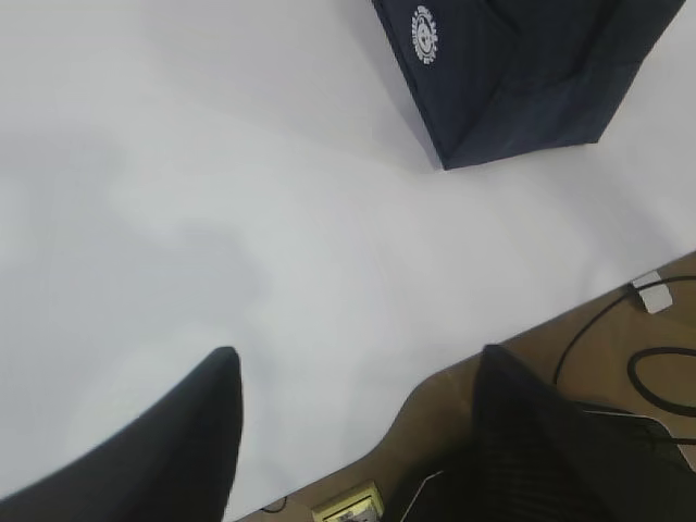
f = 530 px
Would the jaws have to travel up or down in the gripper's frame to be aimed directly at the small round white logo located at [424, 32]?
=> up
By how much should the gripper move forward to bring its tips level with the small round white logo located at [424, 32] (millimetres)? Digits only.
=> 273
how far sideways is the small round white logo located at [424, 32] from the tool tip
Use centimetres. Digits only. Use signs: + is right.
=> +4.5
